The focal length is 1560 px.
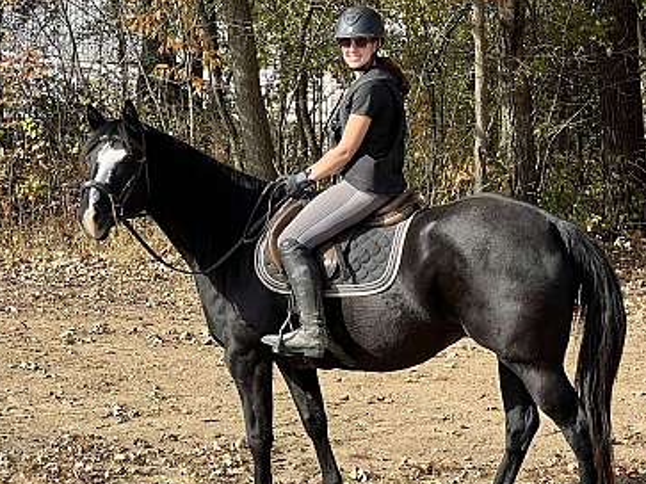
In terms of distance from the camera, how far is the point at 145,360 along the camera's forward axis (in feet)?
36.7

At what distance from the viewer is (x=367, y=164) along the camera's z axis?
6.60 metres

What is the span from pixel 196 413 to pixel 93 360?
1.79m

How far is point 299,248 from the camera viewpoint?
6.65 meters

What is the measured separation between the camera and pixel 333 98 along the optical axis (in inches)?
688

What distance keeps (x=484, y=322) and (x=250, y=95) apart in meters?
9.00

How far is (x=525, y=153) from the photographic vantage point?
16.3 metres

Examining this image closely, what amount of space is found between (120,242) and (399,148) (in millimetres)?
9204

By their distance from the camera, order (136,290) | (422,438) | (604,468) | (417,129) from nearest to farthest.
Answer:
1. (604,468)
2. (422,438)
3. (136,290)
4. (417,129)

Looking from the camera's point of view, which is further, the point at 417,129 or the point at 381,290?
the point at 417,129

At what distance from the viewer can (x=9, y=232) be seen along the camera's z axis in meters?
16.4

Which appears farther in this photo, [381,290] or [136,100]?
[136,100]

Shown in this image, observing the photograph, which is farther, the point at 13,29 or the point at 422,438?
the point at 13,29

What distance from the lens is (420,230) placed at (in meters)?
6.59

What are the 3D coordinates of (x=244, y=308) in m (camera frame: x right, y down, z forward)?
(-0.34, 0.29, 6.87)

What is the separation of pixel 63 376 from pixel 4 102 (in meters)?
7.34

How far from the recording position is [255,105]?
1512cm

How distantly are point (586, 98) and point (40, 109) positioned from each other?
6073 millimetres

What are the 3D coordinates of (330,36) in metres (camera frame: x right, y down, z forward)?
(0.07, -2.13, 16.15)

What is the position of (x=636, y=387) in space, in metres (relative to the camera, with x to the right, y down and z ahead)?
(2.05, 0.95, 10.11)

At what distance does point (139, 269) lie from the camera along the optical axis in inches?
594

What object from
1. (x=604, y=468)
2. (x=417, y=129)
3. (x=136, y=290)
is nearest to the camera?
(x=604, y=468)

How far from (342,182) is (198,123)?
35.2 ft
